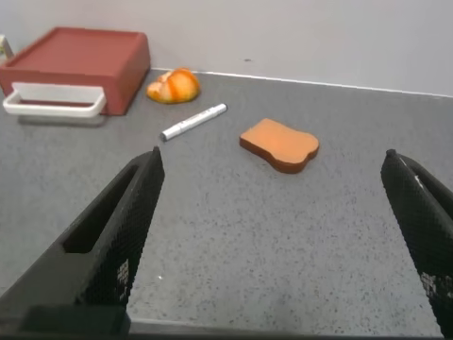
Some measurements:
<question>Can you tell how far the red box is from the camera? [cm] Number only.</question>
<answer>55</answer>
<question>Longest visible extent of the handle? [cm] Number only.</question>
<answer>16</answer>
